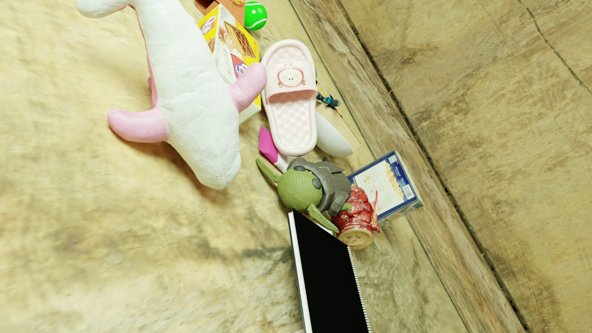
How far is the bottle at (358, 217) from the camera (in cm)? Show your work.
Endpoints: (365, 193), (337, 238)
Real span ≈ 10.4 cm
Apparent span = √((365 − 337)² + (238 − 193)²) = 53 px
Focal length ≈ 420 px
Distance = focal length × real span ÷ apparent span = 420 × 10.4 ÷ 53 = 82.4 cm
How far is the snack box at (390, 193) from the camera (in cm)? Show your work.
Endpoints: (373, 161), (403, 215)
Real span ≈ 14.5 cm
Apparent span = √((403 − 373)² + (215 − 161)²) = 62 px
Distance = focal length × real span ÷ apparent span = 420 × 14.5 ÷ 62 = 98.2 cm
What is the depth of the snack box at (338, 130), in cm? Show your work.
Endpoints: (316, 102), (353, 153)
Real span ≈ 15.4 cm
Apparent span = √((353 − 316)² + (153 − 102)²) = 63 px
Distance = focal length × real span ÷ apparent span = 420 × 15.4 ÷ 63 = 102.7 cm
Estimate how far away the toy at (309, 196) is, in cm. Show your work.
Endpoints: (255, 160), (349, 211)
Real span ≈ 17.8 cm
Apparent span = √((349 − 255)² + (211 − 160)²) = 107 px
Distance = focal length × real span ÷ apparent span = 420 × 17.8 ÷ 107 = 69.9 cm
